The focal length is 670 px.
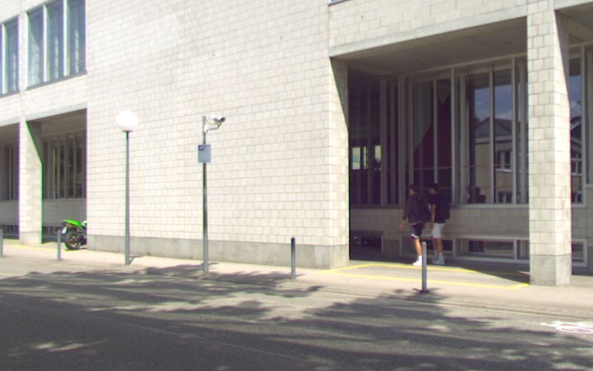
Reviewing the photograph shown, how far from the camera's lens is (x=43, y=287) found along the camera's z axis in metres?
13.8

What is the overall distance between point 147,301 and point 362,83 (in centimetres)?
922

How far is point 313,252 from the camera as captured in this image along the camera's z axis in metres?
15.5

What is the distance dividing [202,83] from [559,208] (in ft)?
35.3

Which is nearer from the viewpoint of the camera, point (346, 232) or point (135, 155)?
point (346, 232)

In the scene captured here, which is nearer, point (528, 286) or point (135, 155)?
point (528, 286)

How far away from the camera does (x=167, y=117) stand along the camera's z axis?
65.2 feet

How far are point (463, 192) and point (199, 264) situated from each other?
7.27 meters

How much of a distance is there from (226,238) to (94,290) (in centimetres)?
547

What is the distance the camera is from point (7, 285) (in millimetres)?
14291

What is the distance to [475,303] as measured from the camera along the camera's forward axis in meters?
9.99

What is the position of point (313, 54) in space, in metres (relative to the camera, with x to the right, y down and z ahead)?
(0.43, -2.96, 15.64)

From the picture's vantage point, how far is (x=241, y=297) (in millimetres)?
11458

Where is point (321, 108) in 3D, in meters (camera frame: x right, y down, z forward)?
(0.59, -1.72, 15.43)

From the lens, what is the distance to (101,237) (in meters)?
22.5

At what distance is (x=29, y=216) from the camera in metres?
26.9

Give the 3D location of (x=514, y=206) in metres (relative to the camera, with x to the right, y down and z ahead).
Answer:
(4.89, 0.45, 14.68)

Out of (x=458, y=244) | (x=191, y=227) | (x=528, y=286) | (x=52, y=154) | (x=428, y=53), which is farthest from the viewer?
(x=52, y=154)

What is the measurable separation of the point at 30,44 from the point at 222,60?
1252 cm

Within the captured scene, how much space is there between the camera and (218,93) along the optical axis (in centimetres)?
1821

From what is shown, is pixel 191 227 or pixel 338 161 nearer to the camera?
pixel 338 161

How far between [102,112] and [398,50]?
11905 mm

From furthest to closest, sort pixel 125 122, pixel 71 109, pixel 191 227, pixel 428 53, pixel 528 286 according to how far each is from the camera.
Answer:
1. pixel 71 109
2. pixel 191 227
3. pixel 125 122
4. pixel 428 53
5. pixel 528 286
